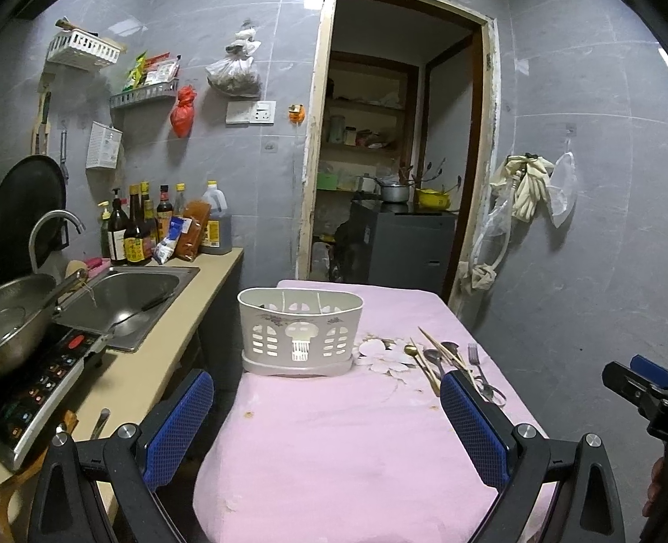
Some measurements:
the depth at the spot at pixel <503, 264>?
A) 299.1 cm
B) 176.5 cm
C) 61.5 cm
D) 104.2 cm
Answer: D)
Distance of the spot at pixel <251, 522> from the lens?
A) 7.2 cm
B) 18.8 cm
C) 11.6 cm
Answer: B)
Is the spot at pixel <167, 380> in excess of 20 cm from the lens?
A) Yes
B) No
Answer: A)
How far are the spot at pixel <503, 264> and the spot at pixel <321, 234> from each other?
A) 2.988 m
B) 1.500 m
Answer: B)
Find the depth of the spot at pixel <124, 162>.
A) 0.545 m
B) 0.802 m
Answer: B)
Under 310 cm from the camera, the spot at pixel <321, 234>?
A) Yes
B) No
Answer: A)
